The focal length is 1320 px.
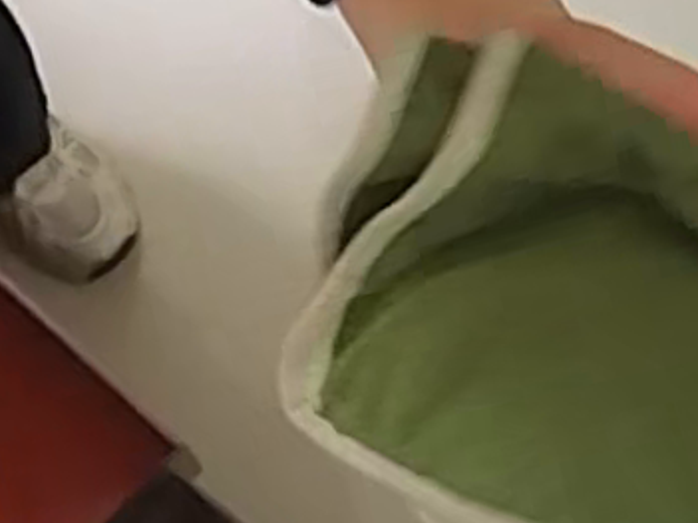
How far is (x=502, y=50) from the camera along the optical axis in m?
0.297

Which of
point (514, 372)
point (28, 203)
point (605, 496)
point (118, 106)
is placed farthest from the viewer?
point (118, 106)

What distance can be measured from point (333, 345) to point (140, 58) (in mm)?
1116

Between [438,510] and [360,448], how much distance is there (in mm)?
30

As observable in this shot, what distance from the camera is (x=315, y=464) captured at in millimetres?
1389

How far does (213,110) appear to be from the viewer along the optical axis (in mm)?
1428

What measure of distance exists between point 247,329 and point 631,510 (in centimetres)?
117.9

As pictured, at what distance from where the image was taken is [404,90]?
0.301m

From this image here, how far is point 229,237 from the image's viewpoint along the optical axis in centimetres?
144.1

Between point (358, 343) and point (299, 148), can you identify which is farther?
point (299, 148)

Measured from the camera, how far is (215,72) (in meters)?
1.429

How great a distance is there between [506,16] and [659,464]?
143mm

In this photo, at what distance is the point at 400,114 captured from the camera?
0.301 metres

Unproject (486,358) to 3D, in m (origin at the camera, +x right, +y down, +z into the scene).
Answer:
(0.032, 0.023, 0.313)

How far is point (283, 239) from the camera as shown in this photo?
1.450 metres

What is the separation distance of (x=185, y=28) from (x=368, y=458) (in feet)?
3.741

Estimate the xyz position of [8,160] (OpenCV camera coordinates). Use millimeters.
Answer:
(-286, -85, 1112)

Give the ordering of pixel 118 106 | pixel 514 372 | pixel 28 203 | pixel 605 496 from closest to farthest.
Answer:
pixel 605 496 < pixel 514 372 < pixel 28 203 < pixel 118 106

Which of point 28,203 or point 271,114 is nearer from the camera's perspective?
point 28,203

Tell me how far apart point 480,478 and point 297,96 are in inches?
45.59

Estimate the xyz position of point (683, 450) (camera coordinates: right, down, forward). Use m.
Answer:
(0.070, 0.040, 0.279)

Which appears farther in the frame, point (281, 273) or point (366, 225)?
point (281, 273)

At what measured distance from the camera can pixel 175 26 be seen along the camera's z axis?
1.415 metres
